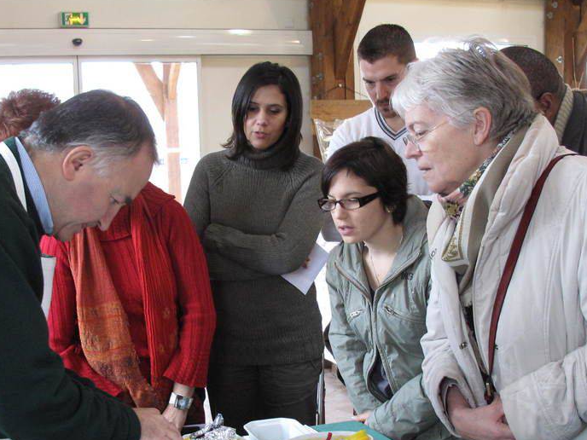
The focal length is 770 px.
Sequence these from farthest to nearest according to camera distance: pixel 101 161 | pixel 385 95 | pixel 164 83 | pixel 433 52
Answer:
pixel 164 83 → pixel 385 95 → pixel 433 52 → pixel 101 161

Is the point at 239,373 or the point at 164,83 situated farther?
the point at 164,83

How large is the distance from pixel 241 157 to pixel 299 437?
1107 millimetres

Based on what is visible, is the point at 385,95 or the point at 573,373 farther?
the point at 385,95

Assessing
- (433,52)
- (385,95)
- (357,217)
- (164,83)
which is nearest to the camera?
(433,52)

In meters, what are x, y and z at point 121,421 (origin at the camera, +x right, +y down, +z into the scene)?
(-0.30, 0.35, 1.33)

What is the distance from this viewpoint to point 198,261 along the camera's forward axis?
7.01ft

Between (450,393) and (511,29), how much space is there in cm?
703

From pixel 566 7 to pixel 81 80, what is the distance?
4946mm

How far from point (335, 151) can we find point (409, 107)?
582 mm

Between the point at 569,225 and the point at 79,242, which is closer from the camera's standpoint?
the point at 569,225

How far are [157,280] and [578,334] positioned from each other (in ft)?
3.44

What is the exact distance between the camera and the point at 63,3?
6.07 metres

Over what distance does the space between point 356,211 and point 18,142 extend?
2.98 feet

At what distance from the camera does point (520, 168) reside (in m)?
1.43

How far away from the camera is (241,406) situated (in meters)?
2.31

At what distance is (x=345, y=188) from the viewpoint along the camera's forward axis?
6.57ft

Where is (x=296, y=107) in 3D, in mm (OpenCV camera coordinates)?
(7, -352, 2432)

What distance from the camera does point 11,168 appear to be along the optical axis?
1293 millimetres

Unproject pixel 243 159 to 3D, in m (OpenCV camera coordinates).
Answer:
(-0.16, -0.19, 2.42)

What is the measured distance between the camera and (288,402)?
2.29m

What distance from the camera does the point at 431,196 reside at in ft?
8.34

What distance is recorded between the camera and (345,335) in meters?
2.03
